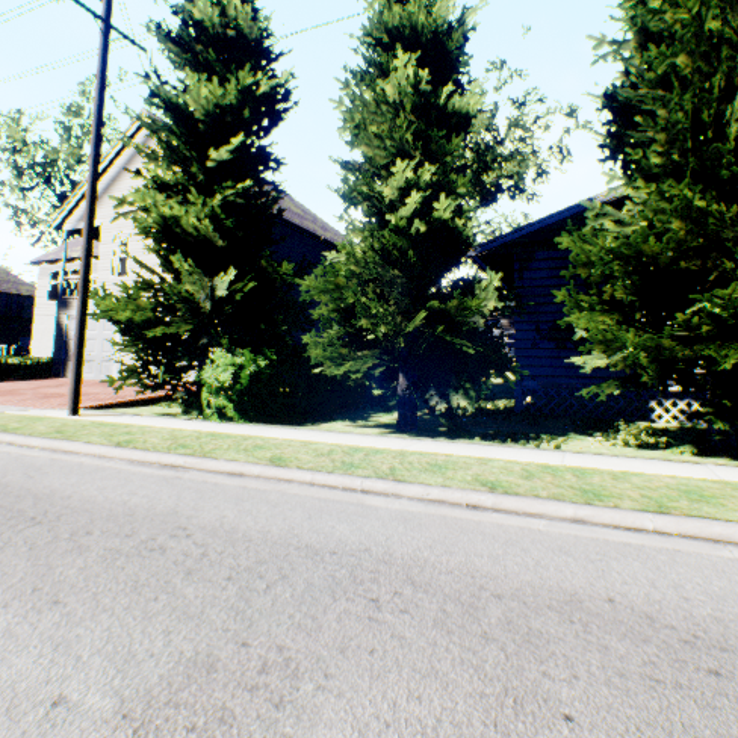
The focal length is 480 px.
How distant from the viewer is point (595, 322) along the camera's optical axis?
8.19 meters

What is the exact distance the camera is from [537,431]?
33.8ft

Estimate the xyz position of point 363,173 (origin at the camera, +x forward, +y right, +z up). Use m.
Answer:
(9.35, -0.09, 3.93)

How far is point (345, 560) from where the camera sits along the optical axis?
11.0 feet

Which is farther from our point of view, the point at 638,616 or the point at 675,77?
the point at 675,77

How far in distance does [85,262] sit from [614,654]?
38.7 ft

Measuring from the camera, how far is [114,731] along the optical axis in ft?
5.97

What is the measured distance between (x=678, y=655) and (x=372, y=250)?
7957 millimetres

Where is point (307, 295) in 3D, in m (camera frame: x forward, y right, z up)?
(9.59, -1.20, 1.50)

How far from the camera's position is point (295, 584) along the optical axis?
297cm

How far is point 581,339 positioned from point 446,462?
7.38m

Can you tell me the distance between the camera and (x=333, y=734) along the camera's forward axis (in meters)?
1.80

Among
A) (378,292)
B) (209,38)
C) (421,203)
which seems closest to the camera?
(421,203)

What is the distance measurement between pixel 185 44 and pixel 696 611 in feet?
47.3

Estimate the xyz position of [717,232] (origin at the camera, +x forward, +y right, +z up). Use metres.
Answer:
(6.81, 5.19, 2.05)

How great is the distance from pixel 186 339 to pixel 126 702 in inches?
429

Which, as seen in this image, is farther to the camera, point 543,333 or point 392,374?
point 543,333

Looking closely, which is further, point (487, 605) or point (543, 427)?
point (543, 427)

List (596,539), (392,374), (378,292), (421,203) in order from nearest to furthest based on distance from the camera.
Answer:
(596,539) → (421,203) → (378,292) → (392,374)

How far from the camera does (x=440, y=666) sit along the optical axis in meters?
2.19

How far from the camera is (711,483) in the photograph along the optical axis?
5.35 m

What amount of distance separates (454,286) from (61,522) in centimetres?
813

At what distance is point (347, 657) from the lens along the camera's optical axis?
2.25 metres
